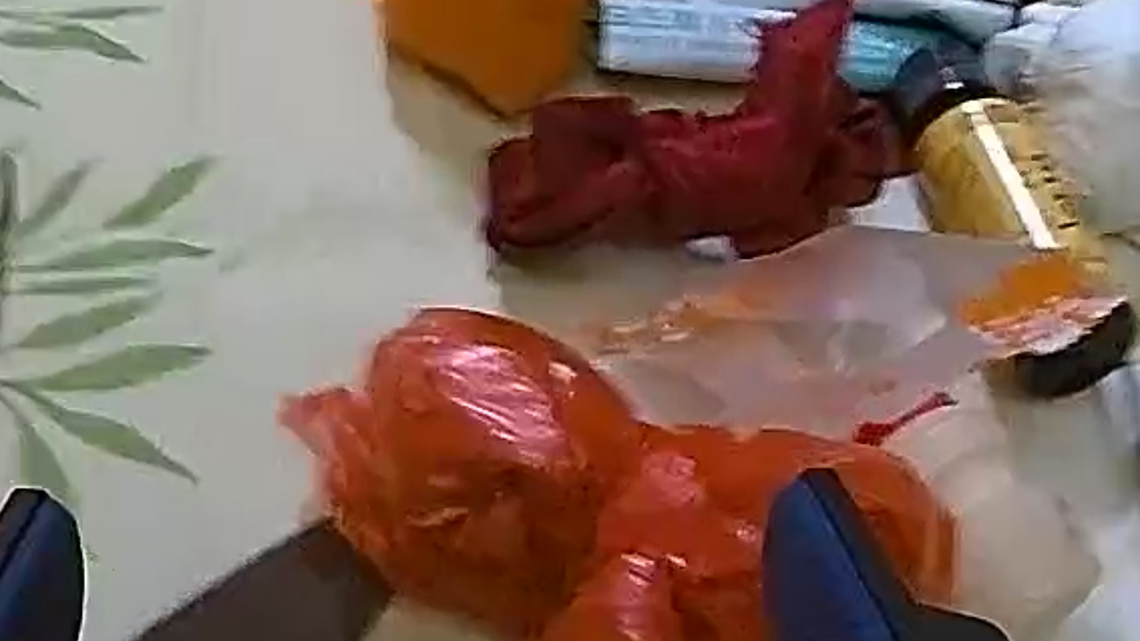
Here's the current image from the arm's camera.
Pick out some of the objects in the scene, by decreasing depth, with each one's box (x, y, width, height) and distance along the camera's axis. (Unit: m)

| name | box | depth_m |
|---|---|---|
| yellow bottle | [885, 46, 253, 352] | 0.197 |
| clear plastic packet | [587, 225, 511, 414] | 0.148 |
| orange plastic bag | [281, 307, 360, 328] | 0.144 |
| red plastic bag | [728, 430, 227, 177] | 0.139 |

